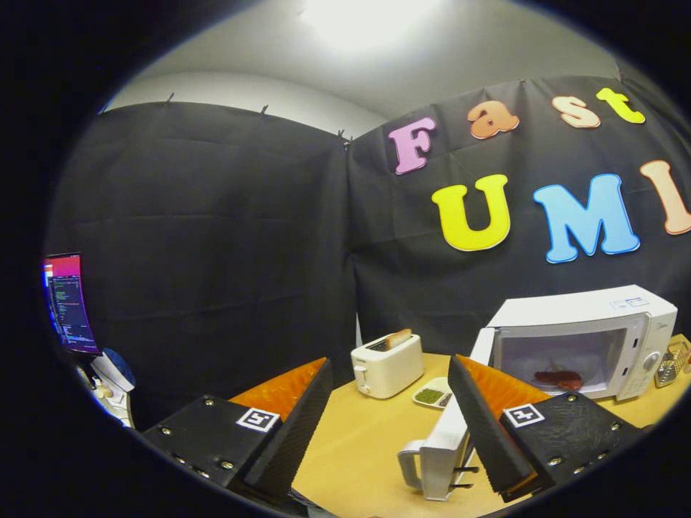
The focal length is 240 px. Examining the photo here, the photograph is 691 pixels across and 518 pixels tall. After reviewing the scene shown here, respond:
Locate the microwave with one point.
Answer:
(589, 339)

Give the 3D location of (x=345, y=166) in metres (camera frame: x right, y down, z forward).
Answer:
(-0.020, -0.562, 1.170)

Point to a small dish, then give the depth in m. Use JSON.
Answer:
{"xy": [431, 394], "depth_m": 0.473}

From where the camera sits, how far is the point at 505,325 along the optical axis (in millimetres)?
328

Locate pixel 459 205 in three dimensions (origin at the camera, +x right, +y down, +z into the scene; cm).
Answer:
(42.2, -24.0, 79.7)

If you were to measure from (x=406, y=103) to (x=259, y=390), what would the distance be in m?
2.714

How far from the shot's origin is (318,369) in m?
0.133

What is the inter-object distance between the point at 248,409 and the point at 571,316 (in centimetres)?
46.3

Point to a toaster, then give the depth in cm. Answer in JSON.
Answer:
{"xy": [387, 364], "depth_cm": 50.1}

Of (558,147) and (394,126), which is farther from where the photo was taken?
(394,126)

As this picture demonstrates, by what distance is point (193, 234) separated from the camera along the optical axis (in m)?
0.699

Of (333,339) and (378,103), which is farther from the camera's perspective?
(378,103)

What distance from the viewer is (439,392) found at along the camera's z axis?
47.5 centimetres

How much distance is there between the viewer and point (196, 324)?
656mm

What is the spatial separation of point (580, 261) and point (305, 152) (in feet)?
4.079

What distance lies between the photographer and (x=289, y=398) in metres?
0.095

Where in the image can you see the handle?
(411, 464)

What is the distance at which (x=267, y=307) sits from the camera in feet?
2.717

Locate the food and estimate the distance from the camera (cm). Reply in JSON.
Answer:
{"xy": [558, 376], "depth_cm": 28.5}

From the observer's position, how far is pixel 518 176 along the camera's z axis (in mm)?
625

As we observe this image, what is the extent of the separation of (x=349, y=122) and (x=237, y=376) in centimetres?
227.6

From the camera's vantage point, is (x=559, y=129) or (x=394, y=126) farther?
(x=394, y=126)
